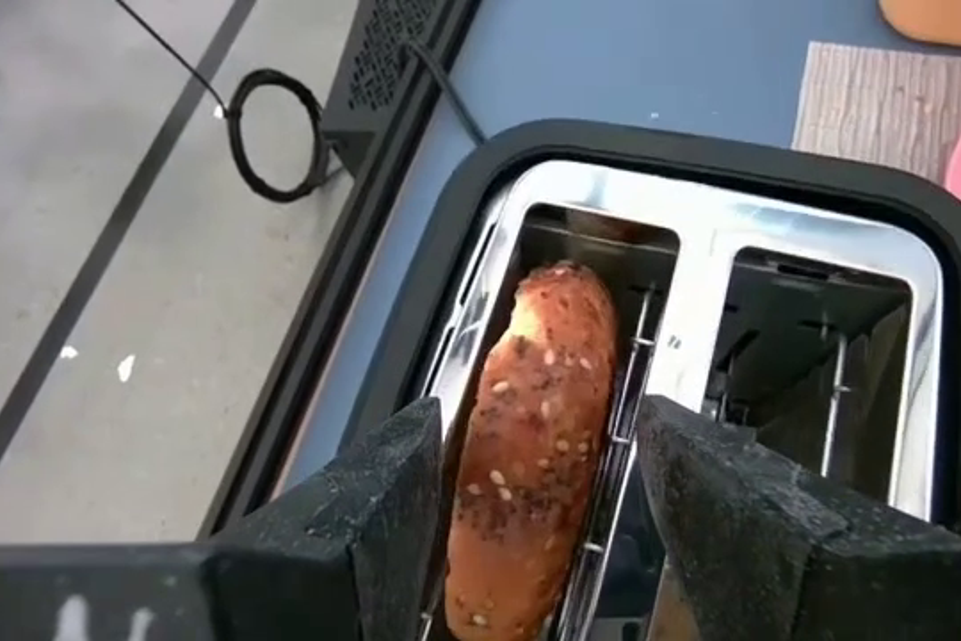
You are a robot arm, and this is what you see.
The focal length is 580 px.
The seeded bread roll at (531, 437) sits 1.0 centimeters from the gripper's fingertips.
